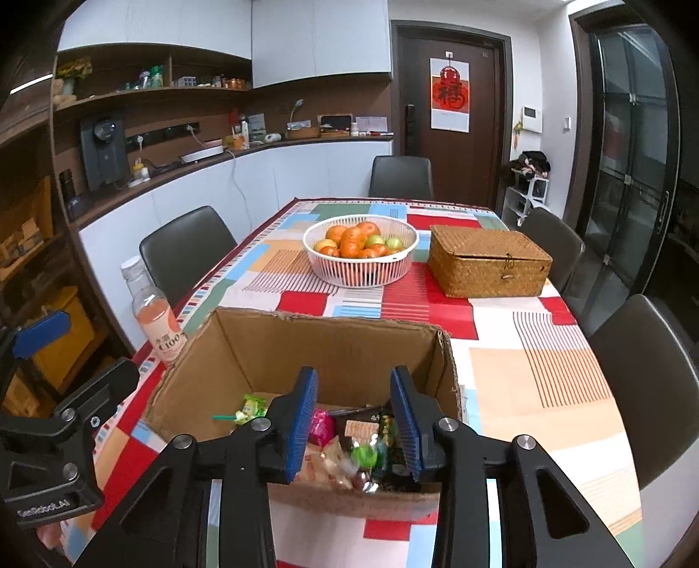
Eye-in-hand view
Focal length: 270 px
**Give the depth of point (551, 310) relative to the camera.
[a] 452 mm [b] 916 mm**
[a] 452 mm

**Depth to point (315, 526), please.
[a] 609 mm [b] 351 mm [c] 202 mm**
[c] 202 mm

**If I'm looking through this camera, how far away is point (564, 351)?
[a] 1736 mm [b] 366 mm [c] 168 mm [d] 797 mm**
[b] 366 mm

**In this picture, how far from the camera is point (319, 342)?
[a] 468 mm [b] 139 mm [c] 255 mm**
[c] 255 mm

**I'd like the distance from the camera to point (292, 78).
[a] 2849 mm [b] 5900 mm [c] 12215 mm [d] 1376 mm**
[d] 1376 mm

